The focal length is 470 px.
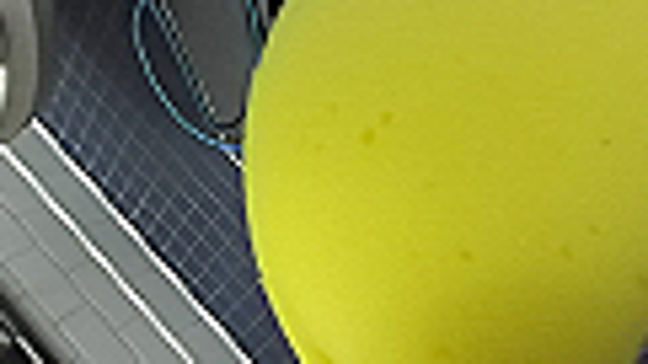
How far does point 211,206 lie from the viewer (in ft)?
3.077

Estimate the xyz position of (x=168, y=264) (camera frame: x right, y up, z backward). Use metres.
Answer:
(-0.352, -0.189, -1.056)

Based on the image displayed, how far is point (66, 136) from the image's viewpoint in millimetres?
1083

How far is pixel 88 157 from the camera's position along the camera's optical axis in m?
1.071

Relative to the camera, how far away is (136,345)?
0.916 m

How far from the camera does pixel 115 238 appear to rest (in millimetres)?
1034

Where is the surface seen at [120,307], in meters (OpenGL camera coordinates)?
(-0.415, -0.257, -0.945)

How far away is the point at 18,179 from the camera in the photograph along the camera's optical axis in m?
1.014

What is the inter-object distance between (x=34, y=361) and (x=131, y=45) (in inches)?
23.78

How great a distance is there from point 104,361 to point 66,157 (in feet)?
1.634

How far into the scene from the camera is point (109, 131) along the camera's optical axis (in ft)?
3.317

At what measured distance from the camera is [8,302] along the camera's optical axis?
2.798 ft

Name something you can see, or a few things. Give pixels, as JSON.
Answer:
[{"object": "bright yellow sponge", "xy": [479, 184]}]

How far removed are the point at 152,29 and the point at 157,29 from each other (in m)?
0.013

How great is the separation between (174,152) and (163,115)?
0.076 m
